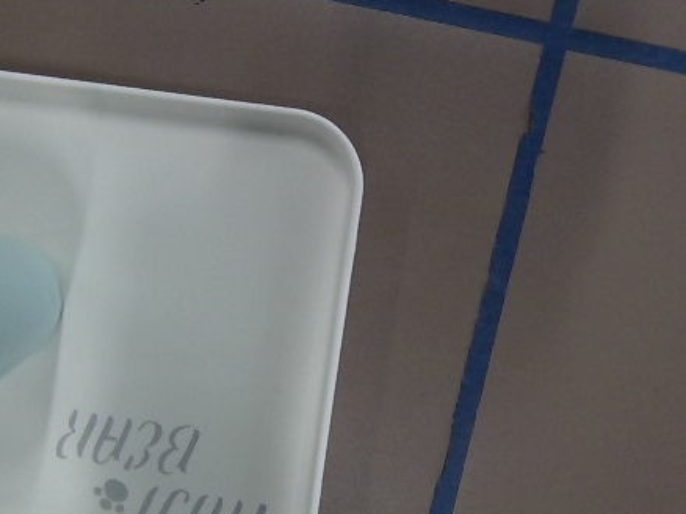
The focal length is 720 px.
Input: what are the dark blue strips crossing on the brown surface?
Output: Blue tape
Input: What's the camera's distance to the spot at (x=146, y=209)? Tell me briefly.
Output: Estimated at 32.6 cm.
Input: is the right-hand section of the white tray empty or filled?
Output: It's empty, with only printed markings on its surface.
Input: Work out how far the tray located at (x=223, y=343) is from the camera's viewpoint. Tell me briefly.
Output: It's about 32.8 cm away.
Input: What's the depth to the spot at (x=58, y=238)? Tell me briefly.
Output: 32.7 cm, roughly.
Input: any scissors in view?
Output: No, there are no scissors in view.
